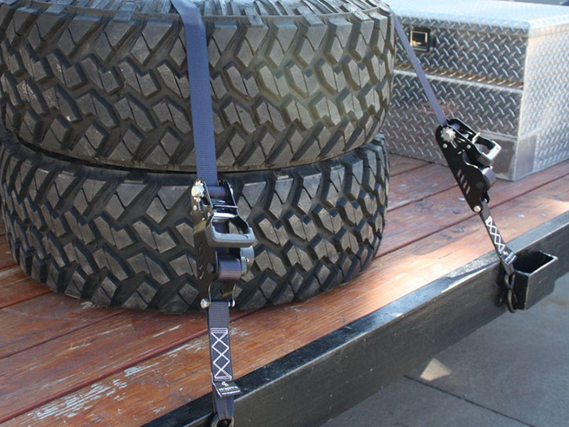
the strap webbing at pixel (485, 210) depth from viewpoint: 294.6 cm.
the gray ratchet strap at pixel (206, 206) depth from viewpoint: 232.5 cm.
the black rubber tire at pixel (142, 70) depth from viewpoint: 254.8 cm.
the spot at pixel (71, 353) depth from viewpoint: 254.1 cm.
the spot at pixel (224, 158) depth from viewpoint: 261.1 cm.
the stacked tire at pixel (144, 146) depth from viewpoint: 259.8 cm.
